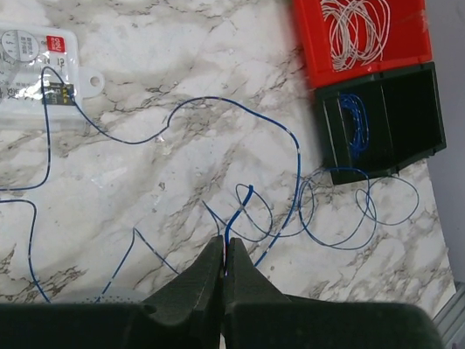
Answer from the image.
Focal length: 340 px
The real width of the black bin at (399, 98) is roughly 118 mm.
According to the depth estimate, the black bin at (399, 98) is 500 mm from the camera.
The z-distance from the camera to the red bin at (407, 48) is 468 mm.
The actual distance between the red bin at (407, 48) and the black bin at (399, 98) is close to 68 mm.
